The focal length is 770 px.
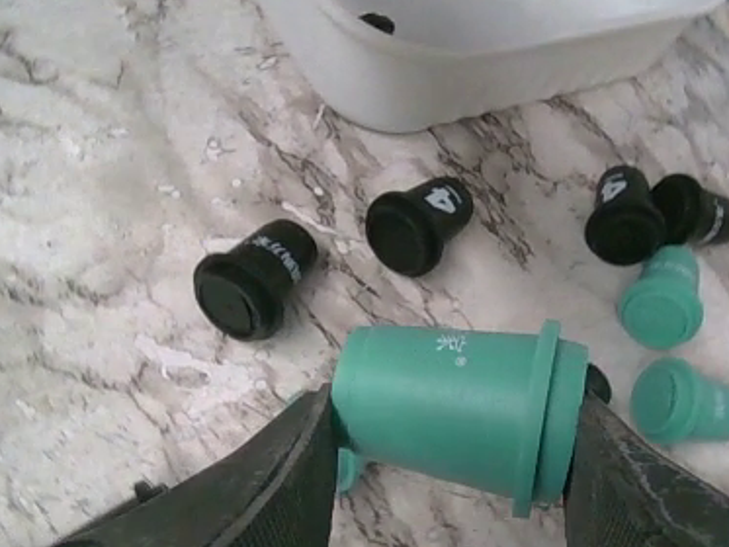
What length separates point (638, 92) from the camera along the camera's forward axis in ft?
1.41

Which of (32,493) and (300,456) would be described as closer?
(300,456)

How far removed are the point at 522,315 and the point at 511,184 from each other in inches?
2.82

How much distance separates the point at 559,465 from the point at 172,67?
0.28 meters

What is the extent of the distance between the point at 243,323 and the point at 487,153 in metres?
0.16

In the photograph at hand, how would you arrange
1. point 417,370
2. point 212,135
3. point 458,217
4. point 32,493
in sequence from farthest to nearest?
point 212,135
point 458,217
point 32,493
point 417,370

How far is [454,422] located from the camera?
0.431 ft

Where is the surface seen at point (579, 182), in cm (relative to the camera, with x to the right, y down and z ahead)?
(10.9, -4.6, 38.1)

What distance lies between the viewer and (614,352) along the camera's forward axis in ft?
1.09

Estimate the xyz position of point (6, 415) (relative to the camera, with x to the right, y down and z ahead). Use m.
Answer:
(-0.116, 0.047, 0.263)

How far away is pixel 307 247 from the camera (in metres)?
0.30

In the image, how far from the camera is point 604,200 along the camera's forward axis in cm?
35.0

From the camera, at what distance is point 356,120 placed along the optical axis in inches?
14.08

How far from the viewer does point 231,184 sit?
0.33 metres

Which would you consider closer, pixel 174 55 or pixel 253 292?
pixel 253 292

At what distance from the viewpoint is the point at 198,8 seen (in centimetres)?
37.5

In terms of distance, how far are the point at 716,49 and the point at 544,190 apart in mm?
195

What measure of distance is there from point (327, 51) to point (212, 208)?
0.08 m

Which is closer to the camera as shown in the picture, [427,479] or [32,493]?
[32,493]

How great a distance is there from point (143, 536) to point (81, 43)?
309mm

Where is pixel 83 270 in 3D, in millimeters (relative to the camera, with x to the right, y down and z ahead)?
(-102, 0, 295)

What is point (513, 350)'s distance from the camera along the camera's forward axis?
135 millimetres

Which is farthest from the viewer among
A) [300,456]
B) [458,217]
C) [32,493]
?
[458,217]
